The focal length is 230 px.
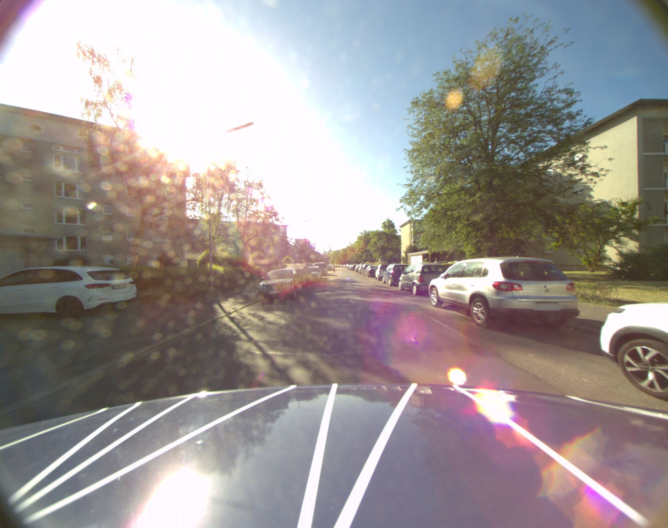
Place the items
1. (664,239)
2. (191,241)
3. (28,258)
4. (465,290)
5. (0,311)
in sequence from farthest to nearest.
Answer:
(664,239), (191,241), (28,258), (0,311), (465,290)

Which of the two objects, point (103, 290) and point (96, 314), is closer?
point (103, 290)

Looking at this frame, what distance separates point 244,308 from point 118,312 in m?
4.19

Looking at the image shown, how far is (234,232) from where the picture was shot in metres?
30.0

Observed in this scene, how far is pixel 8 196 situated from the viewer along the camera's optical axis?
70.3 ft

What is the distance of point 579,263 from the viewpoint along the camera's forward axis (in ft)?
73.4

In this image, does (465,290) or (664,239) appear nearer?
(465,290)

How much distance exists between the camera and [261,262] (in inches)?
934

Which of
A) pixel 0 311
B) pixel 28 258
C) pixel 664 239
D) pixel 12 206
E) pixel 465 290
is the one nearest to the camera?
pixel 465 290

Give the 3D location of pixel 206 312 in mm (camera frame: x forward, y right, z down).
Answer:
(8588, -4735, 1690)

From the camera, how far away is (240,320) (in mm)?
7445

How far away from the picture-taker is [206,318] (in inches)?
306

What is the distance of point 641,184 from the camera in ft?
58.9

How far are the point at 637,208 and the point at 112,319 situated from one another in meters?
32.5

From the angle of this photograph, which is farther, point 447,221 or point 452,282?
point 447,221

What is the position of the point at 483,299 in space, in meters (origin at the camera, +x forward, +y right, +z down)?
(5.29, 3.33, 0.75)

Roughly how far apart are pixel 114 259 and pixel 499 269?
33849mm

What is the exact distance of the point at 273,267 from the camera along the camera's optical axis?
952 inches

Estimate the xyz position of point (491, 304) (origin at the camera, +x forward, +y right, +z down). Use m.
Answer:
(5.03, 3.36, 0.81)

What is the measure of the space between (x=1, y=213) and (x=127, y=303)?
27.2 metres

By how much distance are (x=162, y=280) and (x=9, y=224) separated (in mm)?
25557

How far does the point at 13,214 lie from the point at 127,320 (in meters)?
28.0

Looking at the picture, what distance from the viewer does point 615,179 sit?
19.3 meters
